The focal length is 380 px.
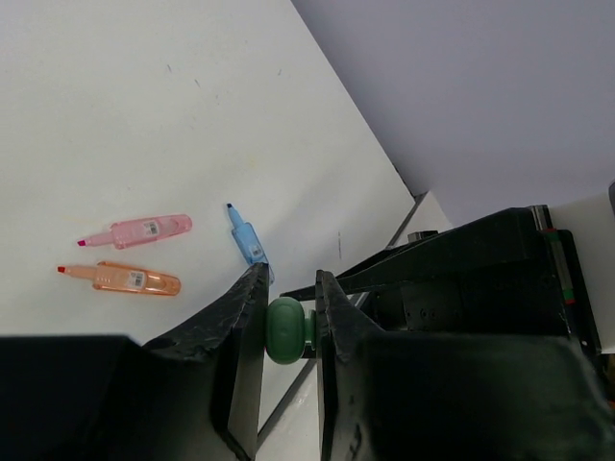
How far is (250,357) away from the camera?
111mm

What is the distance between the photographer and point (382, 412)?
0.135ft

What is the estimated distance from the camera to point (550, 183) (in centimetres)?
62.2

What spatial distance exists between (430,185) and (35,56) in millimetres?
643

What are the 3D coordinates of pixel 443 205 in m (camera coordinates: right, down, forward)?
(0.274, -0.058, 0.759)

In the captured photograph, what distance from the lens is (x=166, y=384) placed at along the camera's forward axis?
49 mm

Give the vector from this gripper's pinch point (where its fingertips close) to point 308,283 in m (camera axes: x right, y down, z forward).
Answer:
(0.008, 0.053, 0.379)

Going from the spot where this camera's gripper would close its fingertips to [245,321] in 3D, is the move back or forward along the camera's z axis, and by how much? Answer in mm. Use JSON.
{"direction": "back", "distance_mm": 49}

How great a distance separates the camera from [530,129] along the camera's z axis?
587 mm

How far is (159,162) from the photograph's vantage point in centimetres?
42.8

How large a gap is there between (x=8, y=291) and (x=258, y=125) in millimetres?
346

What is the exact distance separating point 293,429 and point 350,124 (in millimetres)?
486

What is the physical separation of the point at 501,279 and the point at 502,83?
0.523 metres

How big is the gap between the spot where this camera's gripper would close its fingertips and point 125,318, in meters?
0.290

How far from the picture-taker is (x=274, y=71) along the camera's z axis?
571 mm

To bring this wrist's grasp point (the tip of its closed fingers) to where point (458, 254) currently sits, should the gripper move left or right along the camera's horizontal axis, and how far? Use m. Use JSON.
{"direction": "right", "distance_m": 0.071}

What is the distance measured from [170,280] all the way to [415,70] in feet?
1.685

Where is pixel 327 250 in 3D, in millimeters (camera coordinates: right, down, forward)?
(29, 24, 564)

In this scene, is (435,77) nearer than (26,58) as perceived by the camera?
No

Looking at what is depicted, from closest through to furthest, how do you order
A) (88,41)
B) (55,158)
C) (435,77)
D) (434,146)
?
(55,158) < (88,41) < (435,77) < (434,146)

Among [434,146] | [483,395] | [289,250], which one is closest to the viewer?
[483,395]

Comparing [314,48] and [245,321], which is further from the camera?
[314,48]

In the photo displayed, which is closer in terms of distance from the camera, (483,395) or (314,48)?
(483,395)

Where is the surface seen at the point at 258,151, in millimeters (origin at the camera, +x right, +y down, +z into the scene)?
(-67, -114, 521)

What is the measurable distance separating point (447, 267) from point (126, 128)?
1.255ft

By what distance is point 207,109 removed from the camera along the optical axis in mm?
483

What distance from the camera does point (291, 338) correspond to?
13.1cm
